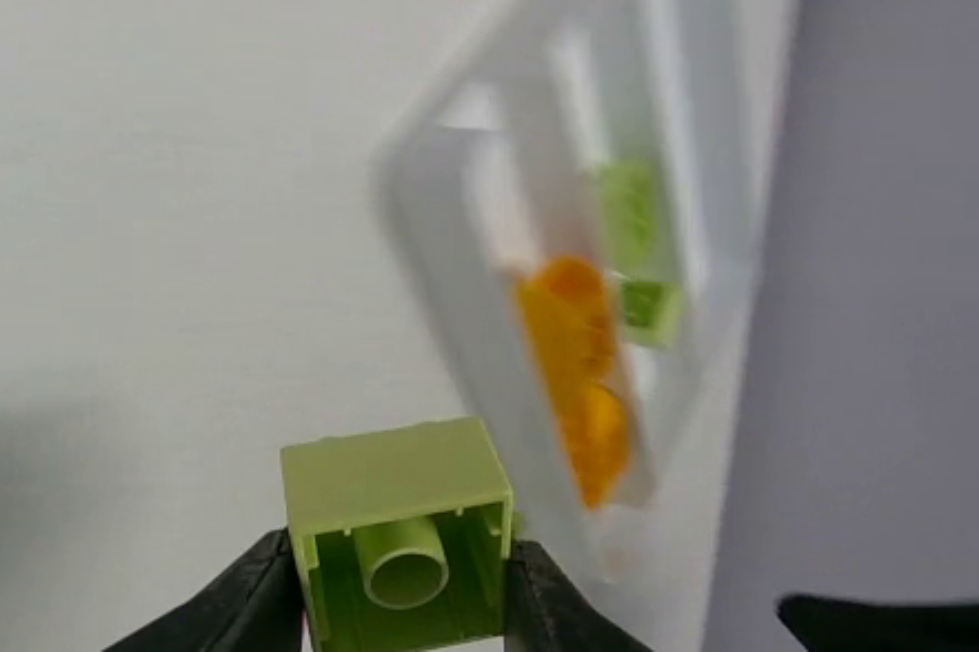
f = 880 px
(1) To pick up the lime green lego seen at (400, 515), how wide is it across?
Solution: 34 millimetres.
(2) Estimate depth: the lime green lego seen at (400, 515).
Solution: 132 millimetres.
